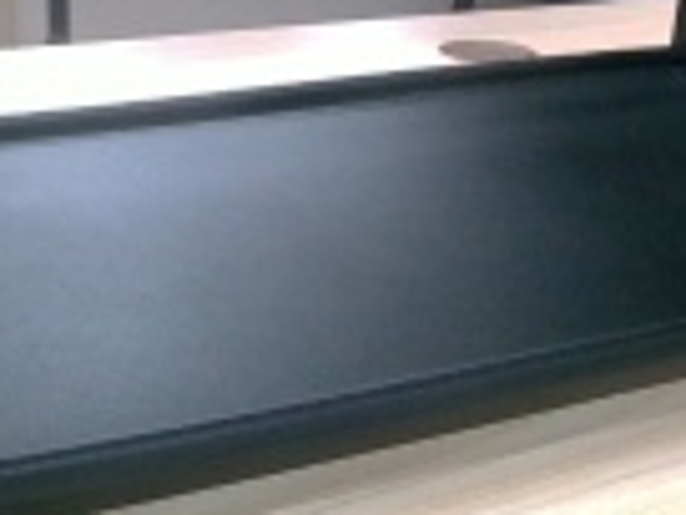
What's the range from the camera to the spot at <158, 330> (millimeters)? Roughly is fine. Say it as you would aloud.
Three hundred twenty-two millimetres.
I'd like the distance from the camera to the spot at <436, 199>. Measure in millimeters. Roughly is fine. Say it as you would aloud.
Four hundred forty-three millimetres.
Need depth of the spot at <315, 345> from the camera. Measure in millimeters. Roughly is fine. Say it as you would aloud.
Three hundred twenty-one millimetres.
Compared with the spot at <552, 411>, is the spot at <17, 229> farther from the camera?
Yes.
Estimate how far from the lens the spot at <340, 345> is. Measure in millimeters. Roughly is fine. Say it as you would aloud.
Three hundred twenty-two millimetres.
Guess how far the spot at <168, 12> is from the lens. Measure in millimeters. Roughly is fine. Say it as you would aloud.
One thousand seven hundred five millimetres.
